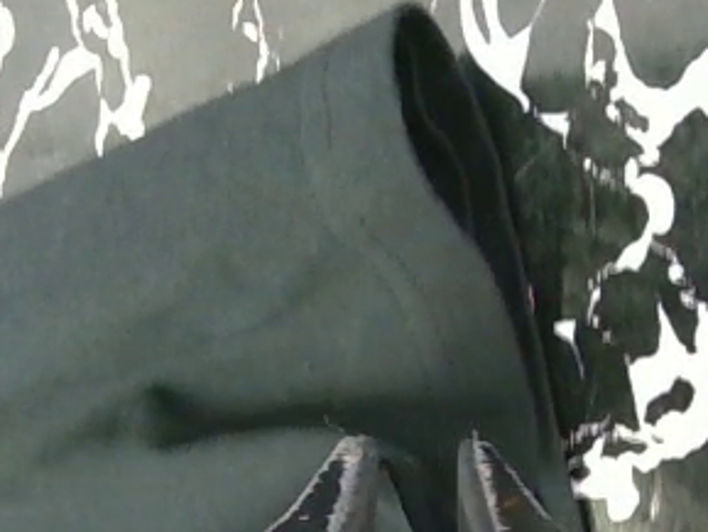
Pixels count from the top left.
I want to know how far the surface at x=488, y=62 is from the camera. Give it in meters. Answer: 0.183
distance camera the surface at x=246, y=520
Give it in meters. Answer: 0.212
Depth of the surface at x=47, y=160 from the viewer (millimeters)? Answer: 239
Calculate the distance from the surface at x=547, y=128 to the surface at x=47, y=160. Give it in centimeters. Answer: 12.5
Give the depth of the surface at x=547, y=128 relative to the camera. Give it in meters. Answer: 0.178
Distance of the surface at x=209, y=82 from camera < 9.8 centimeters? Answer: no
